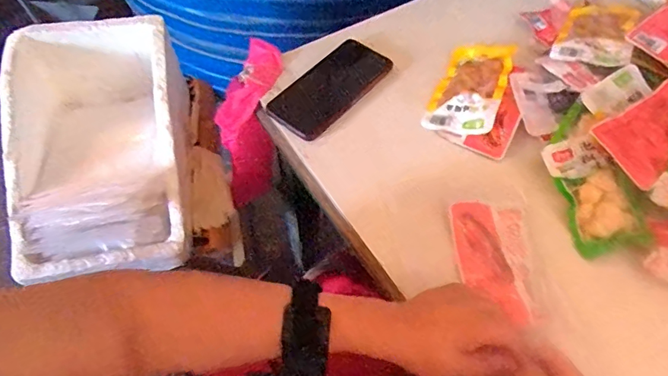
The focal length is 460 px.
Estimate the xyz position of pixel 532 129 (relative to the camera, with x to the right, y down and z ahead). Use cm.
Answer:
(22.5, -6.6, 52.7)

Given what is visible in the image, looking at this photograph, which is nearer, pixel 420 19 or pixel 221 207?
pixel 420 19

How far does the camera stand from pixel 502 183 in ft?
1.631

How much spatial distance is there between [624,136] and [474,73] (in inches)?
7.00

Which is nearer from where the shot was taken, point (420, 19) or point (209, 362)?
point (209, 362)

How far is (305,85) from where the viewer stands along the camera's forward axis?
0.576 metres

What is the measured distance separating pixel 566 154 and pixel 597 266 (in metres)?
0.119

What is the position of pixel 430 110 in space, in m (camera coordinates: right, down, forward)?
(0.116, -0.093, 0.555)

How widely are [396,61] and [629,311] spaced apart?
1.259 ft

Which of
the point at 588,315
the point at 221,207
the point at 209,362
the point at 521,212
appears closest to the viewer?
the point at 209,362

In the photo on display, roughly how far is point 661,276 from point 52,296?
0.511 m

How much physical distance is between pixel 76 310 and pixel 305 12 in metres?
0.827

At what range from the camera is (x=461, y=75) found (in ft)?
1.879

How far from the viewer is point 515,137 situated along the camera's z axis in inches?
20.78

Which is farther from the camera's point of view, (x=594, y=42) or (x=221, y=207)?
(x=221, y=207)

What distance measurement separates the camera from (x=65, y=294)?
309mm

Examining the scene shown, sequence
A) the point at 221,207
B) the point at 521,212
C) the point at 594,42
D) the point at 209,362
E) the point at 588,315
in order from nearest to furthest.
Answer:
1. the point at 209,362
2. the point at 588,315
3. the point at 521,212
4. the point at 594,42
5. the point at 221,207

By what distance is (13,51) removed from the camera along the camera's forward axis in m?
0.614

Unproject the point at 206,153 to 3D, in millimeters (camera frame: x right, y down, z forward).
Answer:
(-194, -52, 704)

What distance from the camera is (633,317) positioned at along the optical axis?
42.5cm

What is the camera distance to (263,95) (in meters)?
0.574

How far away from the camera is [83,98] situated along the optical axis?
0.698 m

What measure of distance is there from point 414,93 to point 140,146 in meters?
0.381
